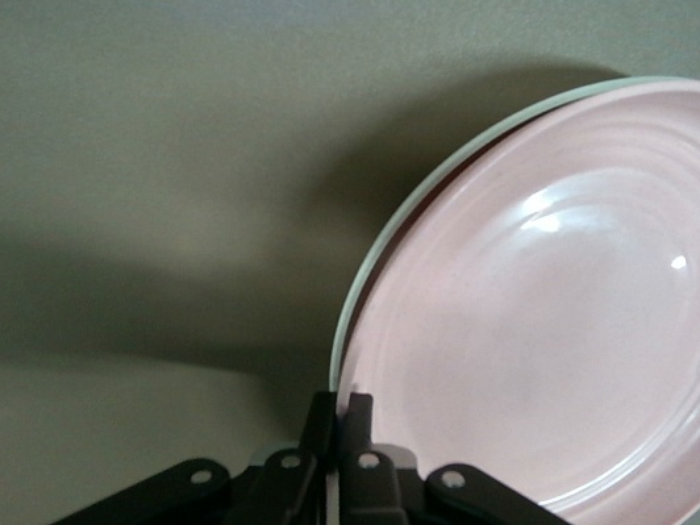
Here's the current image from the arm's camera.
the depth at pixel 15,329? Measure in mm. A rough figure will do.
163 millimetres
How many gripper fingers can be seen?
There are two gripper fingers.
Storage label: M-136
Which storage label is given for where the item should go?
M-136
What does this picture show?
A black gripper is at the edge of a shiny pink plate that rests on top of a pale green one, on a plain greyish surface.
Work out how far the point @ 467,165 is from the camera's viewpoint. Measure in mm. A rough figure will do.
143 millimetres
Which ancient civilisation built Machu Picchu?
The Inca
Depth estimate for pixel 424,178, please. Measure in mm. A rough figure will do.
165 millimetres
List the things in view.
Pink plate, pale green plate, black gripper, greyish surface
